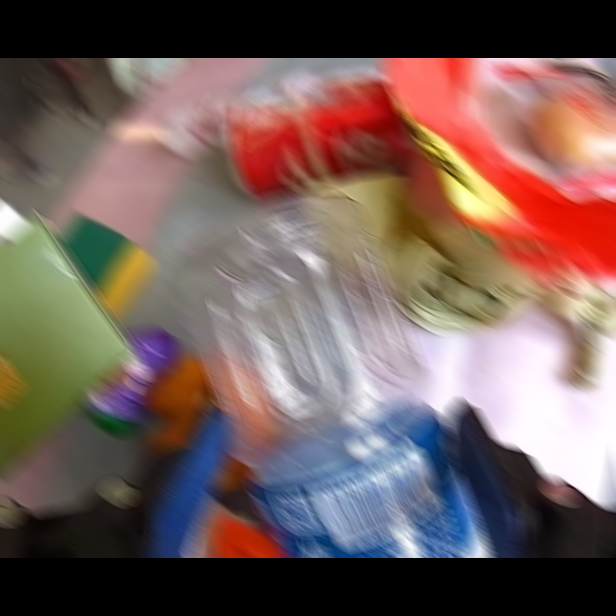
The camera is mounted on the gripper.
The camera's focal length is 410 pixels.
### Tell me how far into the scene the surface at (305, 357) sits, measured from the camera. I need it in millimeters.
about 98 mm

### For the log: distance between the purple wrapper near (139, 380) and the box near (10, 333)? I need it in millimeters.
about 98 mm

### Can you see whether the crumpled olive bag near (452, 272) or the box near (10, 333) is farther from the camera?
the crumpled olive bag

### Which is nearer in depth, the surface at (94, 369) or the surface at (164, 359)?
the surface at (94, 369)

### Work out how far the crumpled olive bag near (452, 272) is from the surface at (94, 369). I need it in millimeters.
about 141 mm

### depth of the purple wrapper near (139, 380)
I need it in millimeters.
about 204 mm

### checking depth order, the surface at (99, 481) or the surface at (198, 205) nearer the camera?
the surface at (99, 481)

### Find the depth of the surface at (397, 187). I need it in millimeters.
about 173 mm

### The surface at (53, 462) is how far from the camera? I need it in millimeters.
about 211 mm

